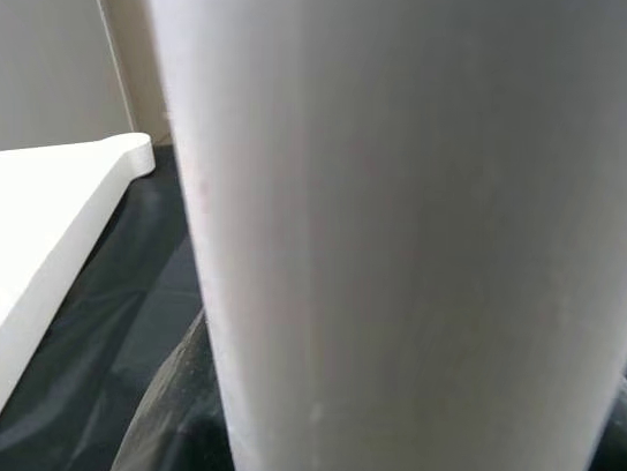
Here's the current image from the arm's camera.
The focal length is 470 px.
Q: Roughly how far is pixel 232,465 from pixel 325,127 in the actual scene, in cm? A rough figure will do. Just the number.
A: 5
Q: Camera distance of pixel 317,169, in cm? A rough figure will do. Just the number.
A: 5
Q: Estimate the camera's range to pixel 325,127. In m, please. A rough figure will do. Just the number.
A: 0.04
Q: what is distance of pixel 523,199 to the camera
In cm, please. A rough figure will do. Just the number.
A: 5
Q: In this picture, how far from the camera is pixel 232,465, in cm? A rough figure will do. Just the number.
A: 7
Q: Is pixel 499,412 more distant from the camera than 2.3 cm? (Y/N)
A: Y
